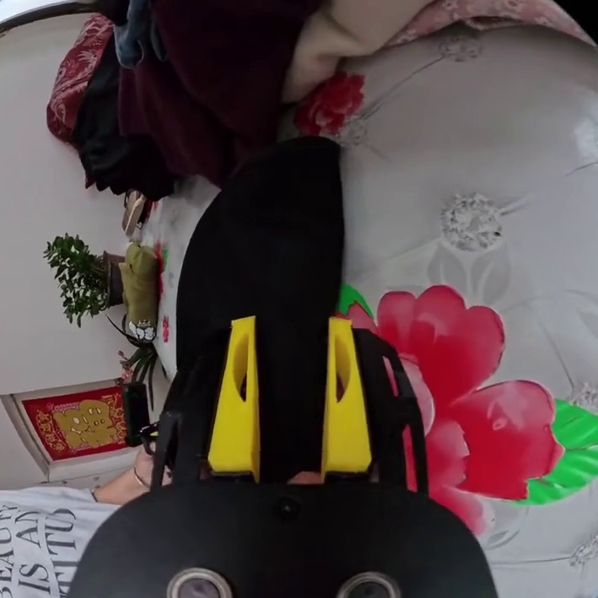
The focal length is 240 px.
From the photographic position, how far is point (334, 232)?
199 millimetres

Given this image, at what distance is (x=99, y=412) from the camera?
161.8 cm

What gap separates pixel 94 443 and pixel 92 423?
0.924ft

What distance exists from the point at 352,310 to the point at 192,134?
1.061ft

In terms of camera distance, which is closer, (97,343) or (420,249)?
(420,249)

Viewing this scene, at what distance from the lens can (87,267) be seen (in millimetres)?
903

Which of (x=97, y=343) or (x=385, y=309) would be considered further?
(x=97, y=343)

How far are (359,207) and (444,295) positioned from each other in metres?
0.098

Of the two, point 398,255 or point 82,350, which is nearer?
point 398,255

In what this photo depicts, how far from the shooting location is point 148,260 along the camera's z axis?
729 millimetres

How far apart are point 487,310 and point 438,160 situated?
0.106m

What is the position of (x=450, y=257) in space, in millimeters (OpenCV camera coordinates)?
(100, -29, 139)

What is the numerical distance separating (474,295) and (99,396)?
103.97 inches

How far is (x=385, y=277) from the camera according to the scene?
6.92 inches

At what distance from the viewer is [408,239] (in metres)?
0.161

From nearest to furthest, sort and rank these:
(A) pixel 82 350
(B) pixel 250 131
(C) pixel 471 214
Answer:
(C) pixel 471 214 < (B) pixel 250 131 < (A) pixel 82 350

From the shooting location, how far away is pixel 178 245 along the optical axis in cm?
60.1

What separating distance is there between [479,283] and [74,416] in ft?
9.218

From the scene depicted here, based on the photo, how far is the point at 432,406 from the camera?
0.142 meters

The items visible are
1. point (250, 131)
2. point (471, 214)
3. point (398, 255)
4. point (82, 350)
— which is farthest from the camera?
point (82, 350)

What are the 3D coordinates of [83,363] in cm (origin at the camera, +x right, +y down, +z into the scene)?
(-169.7, 46.2, 134.2)

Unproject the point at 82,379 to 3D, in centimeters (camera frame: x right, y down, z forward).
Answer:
(-177.4, 61.0, 135.4)

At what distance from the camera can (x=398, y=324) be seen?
16.7 centimetres
